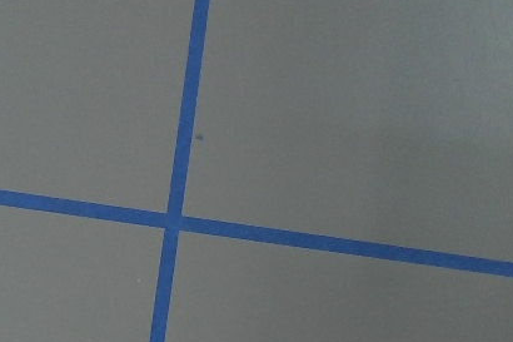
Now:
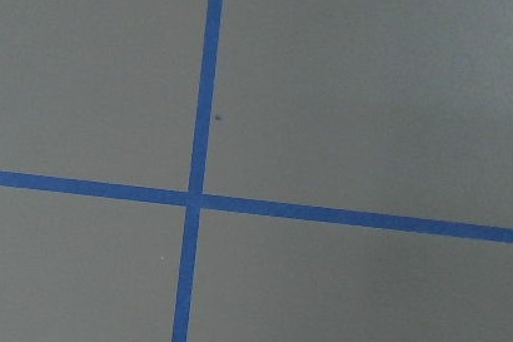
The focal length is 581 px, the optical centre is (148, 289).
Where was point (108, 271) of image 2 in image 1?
[82, 292]
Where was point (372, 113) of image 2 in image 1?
[358, 137]
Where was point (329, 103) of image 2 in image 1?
[315, 125]
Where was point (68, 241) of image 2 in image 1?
[42, 260]
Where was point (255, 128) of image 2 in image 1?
[238, 149]
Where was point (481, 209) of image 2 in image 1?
[463, 240]
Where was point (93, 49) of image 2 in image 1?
[72, 61]
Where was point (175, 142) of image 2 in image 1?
[155, 161]
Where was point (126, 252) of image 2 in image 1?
[102, 274]
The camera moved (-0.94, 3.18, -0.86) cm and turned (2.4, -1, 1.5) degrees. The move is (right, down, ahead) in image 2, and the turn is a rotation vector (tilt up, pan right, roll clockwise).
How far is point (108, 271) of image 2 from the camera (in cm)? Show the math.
In image 1: (82, 292)
Lens distortion: small
With the camera's turn undone = (82, 292) rotated by (-2.4, 1, -1.5) degrees = (93, 318)
Disparity in y = 318 - 271 = 47 px
Pixels from centre = 318 - 289 = 29 px
Depth = (focal length * move down - pixels from centre * move ahead) / disparity = (581 * 3.18 - 29 * (-0.86)) / 47 = (1847.58 - (-24.94)) / 47 = 1872.52 / 47 = 39.8 cm
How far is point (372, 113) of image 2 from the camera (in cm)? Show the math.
In image 1: (358, 137)
Lens distortion: small
With the camera's turn undone = (358, 137) rotated by (-2.4, 1, -1.5) degrees = (364, 156)
Disparity in y = 156 - 113 = 43 px
Pixels from centre = 156 - 289 = -133 px
Depth = (focal length * move down - pixels from centre * move ahead) / disparity = (581 * 3.18 - (-133) * (-0.86)) / 43 = (1847.58 - 114.38) / 43 = 1733.2 / 43 = 40.3 cm
